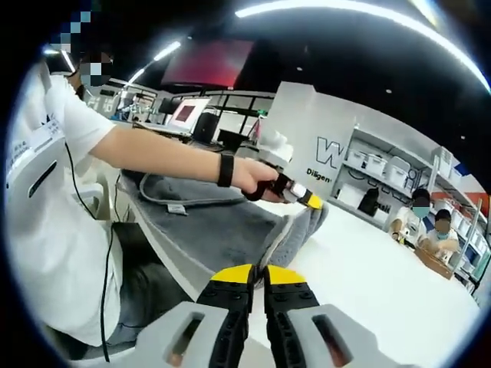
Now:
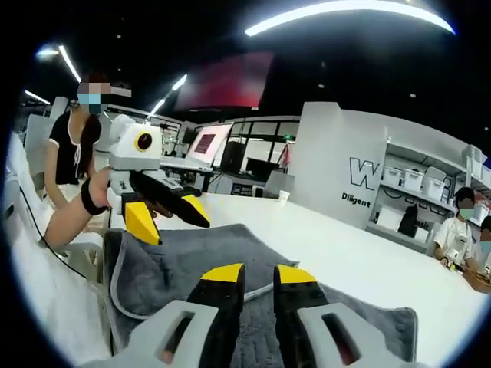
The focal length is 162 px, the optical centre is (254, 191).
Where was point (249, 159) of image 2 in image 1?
[221, 131]
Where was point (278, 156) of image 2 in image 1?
[249, 129]
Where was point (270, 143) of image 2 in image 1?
[243, 117]
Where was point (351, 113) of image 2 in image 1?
[325, 97]
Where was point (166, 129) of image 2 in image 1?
[142, 99]
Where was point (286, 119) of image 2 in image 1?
[261, 95]
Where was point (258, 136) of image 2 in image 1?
[232, 108]
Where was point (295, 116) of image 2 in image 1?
[271, 93]
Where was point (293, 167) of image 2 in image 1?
[262, 140]
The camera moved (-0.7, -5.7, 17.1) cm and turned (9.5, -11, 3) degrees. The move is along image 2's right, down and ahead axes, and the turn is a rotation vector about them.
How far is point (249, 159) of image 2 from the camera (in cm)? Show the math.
Match in image 1: (221, 131)
Lens distortion: too large to triangulate
Depth by eye ≈ 420.5 cm
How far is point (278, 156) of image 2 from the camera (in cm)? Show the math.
Match in image 1: (249, 129)
Lens distortion: small
Without the rotation = (249, 129) rotated by (-9.5, 11, -3) degrees = (277, 157)
Disparity in x = 277 - 278 = -1 px, too small to triangulate
Depth by eye ≈ 406.3 cm
